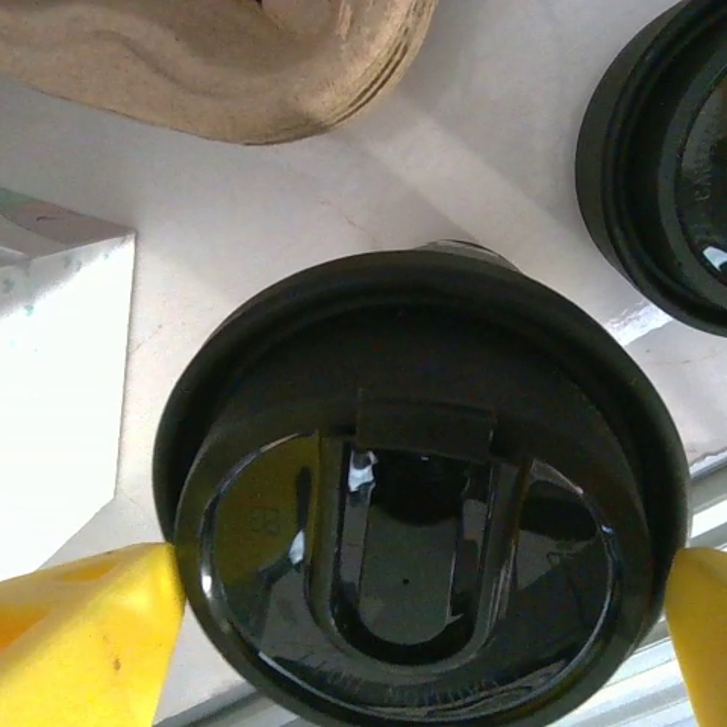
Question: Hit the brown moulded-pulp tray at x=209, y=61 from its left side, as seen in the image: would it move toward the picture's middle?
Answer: Yes

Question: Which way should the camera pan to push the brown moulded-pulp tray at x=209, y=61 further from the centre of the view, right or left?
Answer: Right

